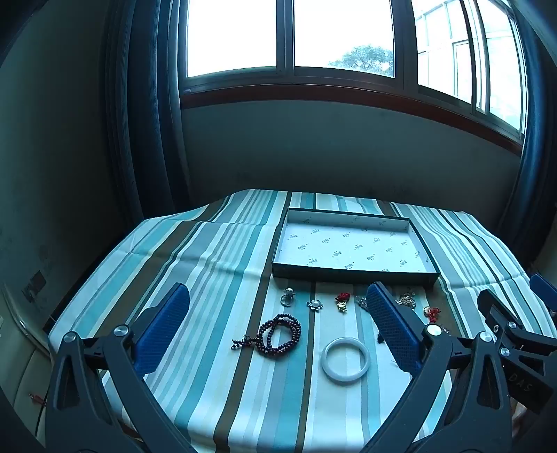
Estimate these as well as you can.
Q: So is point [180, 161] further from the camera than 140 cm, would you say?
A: no
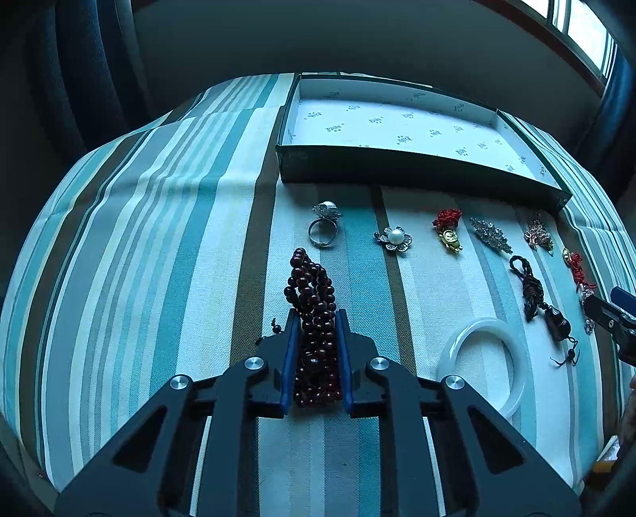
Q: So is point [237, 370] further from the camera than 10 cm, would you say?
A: no
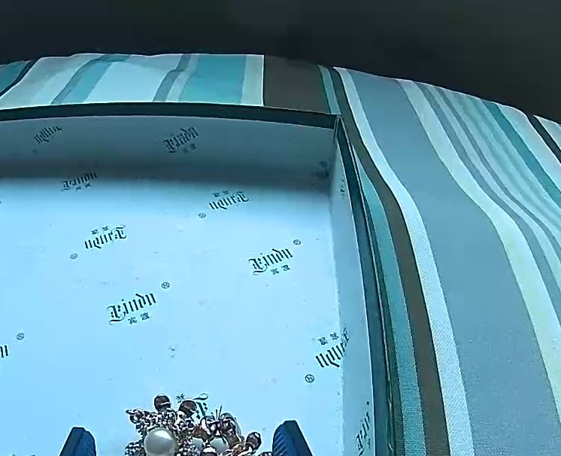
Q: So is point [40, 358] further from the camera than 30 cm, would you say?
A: no
